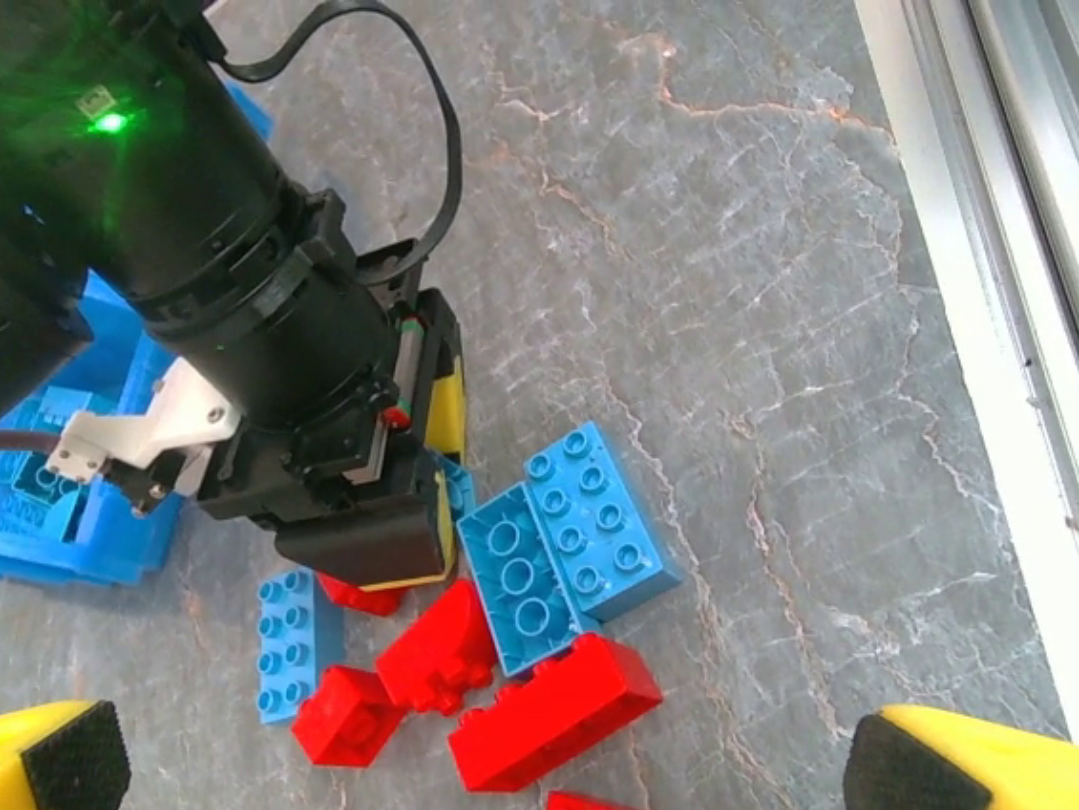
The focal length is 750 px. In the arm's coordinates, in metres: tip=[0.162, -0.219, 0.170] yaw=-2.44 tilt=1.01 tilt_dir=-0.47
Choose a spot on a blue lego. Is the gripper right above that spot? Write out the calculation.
Blue lego: pixel (612, 562)
Where the gripper would land: (787, 782)
Error right in the image: about -0.041 m
Error up in the image: about 0.068 m
Image right, in the arm's axes = (cos(yaw), sin(yaw)) = (cos(-2.44), sin(-2.44)) = (-0.764, -0.645)
Image up, in the arm's axes = (-sin(yaw), cos(yaw)) = (0.645, -0.764)
Move = error right * image right + error up * image up = -0.041 * (-0.764, -0.645) + 0.068 * (0.645, -0.764) = (0.075, -0.026) m
New position = tip + move = (0.162, -0.219) + (0.075, -0.026) = (0.237, -0.245) m
Distance to move = sqrt(0.075^2 + (-0.026)^2) = 0.079 m
Lined up (within 0.02 m)? 0.079 >= 0.02, so no
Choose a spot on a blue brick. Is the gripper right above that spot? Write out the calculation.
Blue brick: pixel (302, 621)
Where the gripper would land: (787, 782)
Error right in the image: about -0.182 m
Error up in the image: about 0.066 m
Image right, in the arm's axes = (cos(yaw), sin(yaw)) = (cos(-2.44), sin(-2.44)) = (-0.764, -0.645)
Image up, in the arm's axes = (-sin(yaw), cos(yaw)) = (0.645, -0.764)
Move = error right * image right + error up * image up = -0.182 * (-0.764, -0.645) + 0.066 * (0.645, -0.764) = (0.182, 0.067) m
New position = tip + move = (0.162, -0.219) + (0.182, 0.067) = (0.344, -0.152) m
Distance to move = sqrt(0.182^2 + 0.067^2) = 0.194 m
Lined up (within 0.02 m)? 0.194 >= 0.02, so no
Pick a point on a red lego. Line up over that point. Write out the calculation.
Red lego: pixel (583, 696)
Where the gripper would land: (787, 782)
Error right in the image: about -0.048 m
Error up in the image: about 0.024 m
Image right, in the arm's axes = (cos(yaw), sin(yaw)) = (cos(-2.44), sin(-2.44)) = (-0.764, -0.645)
Image up, in the arm's axes = (-sin(yaw), cos(yaw)) = (0.645, -0.764)
Move = error right * image right + error up * image up = -0.048 * (-0.764, -0.645) + 0.024 * (0.645, -0.764) = (0.052, 0.013) m
New position = tip + move = (0.162, -0.219) + (0.052, 0.013) = (0.214, -0.206) m
Distance to move = sqrt(0.052^2 + 0.013^2) = 0.054 m
Already lined up (within 0.02 m)? 0.054 >= 0.02, so no
